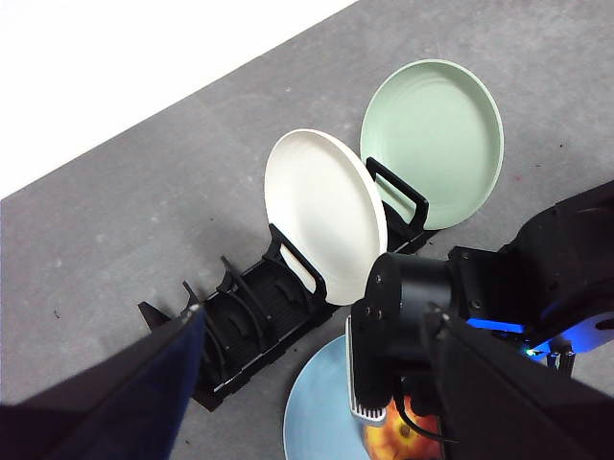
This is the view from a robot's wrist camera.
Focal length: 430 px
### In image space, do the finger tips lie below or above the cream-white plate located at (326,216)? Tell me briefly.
In the photo, the finger tips are below the cream-white plate located at (326,216).

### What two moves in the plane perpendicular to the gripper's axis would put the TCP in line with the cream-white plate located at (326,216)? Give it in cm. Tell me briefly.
Go 1.4 cm to the right and 8.7 cm down.

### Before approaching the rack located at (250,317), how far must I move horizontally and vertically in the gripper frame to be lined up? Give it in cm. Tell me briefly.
You'd move 7.5 cm to the left and 20.6 cm down.

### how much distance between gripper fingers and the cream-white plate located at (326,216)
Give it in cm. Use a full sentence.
The gap between the jaw tips and the cream-white plate located at (326,216) is about 37.1 cm.

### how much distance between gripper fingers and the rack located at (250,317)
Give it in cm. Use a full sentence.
The gap between the jaw tips and the rack located at (250,317) is about 39.8 cm.

